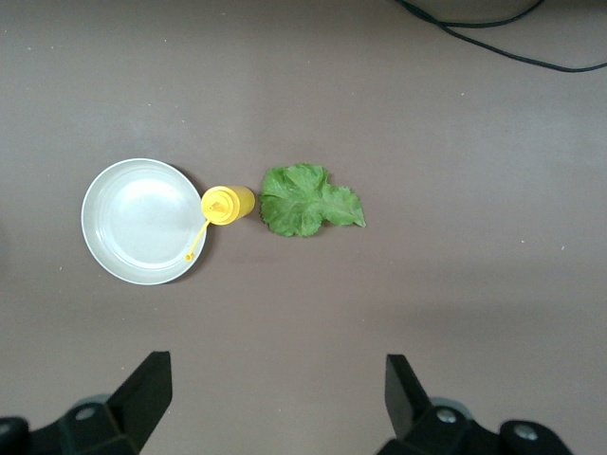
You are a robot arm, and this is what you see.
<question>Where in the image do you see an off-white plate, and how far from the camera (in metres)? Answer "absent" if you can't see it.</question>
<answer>x=142, y=220, 0.585 m</answer>
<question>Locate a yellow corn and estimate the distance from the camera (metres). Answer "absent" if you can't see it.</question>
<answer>absent</answer>
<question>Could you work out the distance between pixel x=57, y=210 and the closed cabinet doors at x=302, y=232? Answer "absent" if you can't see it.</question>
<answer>absent</answer>
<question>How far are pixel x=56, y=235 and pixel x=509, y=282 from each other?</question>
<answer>0.741 m</answer>
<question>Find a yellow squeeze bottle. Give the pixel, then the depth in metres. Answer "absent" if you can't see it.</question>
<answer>x=229, y=204, 0.431 m</answer>
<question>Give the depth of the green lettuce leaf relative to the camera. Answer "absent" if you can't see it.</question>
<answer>0.557 m</answer>
